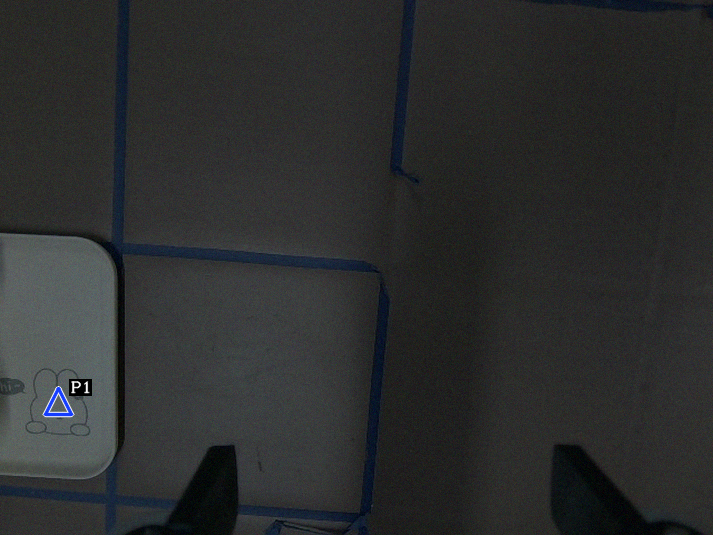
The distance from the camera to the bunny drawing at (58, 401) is 47.3 centimeters.
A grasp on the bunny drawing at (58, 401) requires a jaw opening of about 4.7 centimeters.
